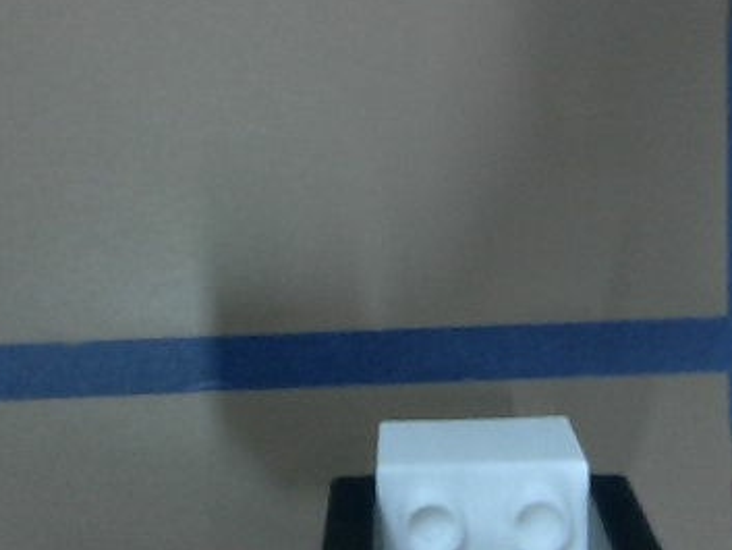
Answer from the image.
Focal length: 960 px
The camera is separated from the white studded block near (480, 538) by 0.15 metres.
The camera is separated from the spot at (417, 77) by 0.16 metres.
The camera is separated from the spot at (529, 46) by 0.16 metres.
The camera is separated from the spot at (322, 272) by 0.17 metres.
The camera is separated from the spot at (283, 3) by 0.16 metres.
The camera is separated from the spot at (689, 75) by 0.16 metres.
